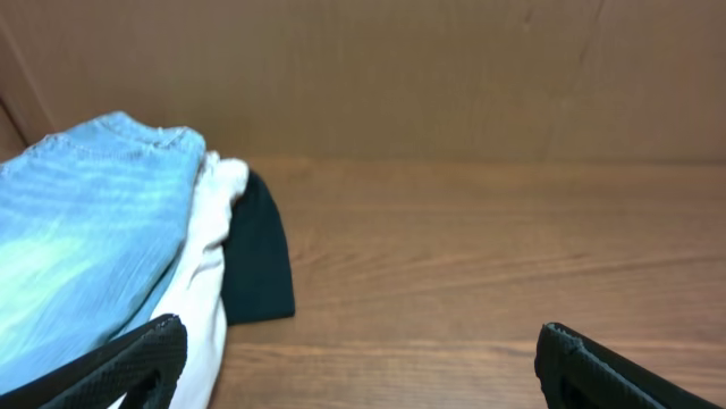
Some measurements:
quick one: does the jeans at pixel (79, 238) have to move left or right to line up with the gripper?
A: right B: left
A
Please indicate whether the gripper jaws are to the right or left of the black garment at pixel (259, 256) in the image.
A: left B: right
B
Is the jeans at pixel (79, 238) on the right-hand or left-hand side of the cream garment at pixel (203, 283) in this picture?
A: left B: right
A
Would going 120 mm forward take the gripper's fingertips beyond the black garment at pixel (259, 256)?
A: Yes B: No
B
